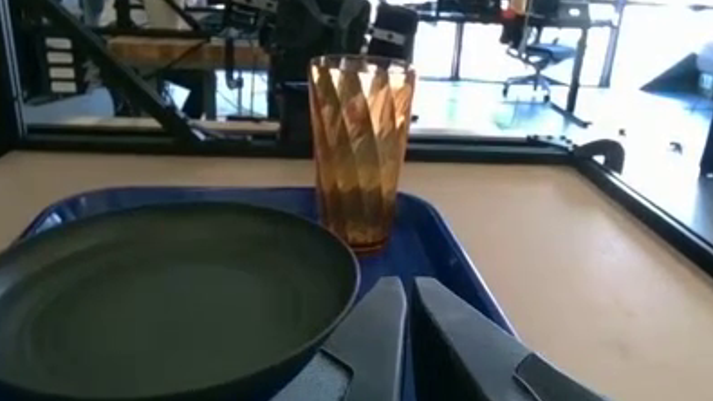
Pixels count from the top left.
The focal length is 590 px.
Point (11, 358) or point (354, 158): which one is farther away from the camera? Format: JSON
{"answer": "point (354, 158)"}
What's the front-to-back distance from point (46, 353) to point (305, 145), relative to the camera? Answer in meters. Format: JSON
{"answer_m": 0.435}
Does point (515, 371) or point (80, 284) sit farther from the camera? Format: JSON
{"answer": "point (80, 284)"}
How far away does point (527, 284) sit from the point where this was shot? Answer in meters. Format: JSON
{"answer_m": 0.504}
